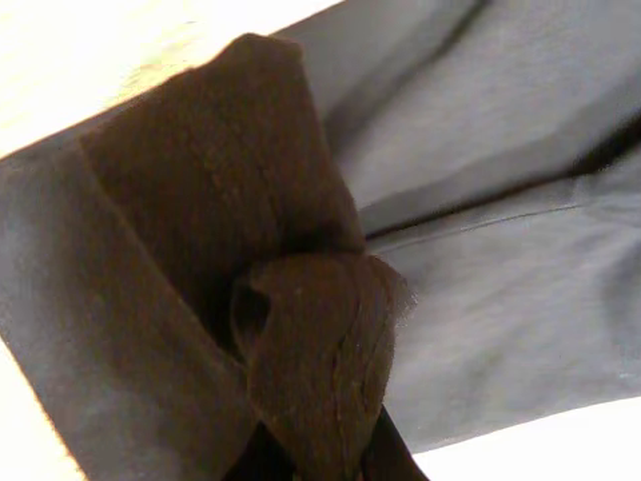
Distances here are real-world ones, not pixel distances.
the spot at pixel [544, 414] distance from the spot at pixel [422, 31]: 18.2 centimeters.
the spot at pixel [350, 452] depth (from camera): 6.2 centimeters.
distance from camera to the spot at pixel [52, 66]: 14.5 centimeters.
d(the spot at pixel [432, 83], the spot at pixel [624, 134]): 7.8 centimeters.
